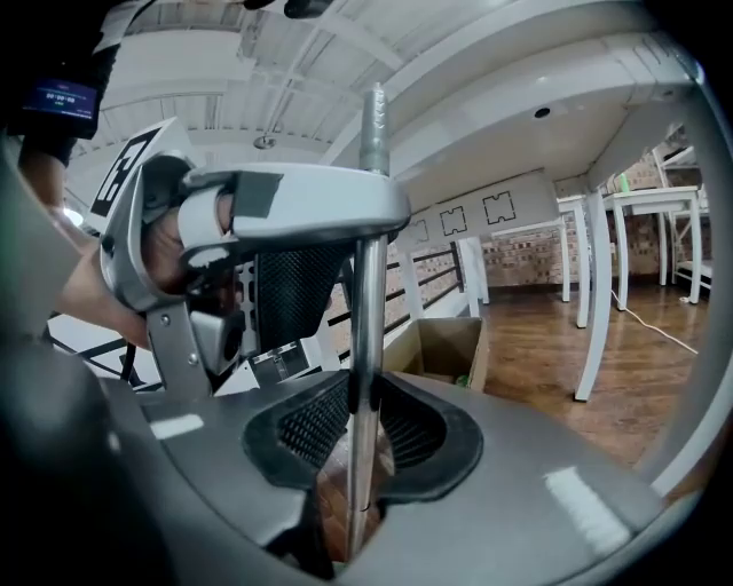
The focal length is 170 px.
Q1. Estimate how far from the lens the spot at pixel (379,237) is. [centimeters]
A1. Its depth is about 9.6 cm.

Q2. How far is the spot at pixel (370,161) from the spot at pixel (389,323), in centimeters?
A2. Roughly 94.2 cm.

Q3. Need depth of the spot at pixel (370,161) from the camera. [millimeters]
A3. Around 101 mm.

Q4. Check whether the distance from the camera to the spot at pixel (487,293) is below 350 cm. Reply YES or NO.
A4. YES

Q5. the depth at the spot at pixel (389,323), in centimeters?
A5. The depth is 99.0 cm.

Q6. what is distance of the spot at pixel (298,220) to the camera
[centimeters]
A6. About 6.0 cm from the camera.

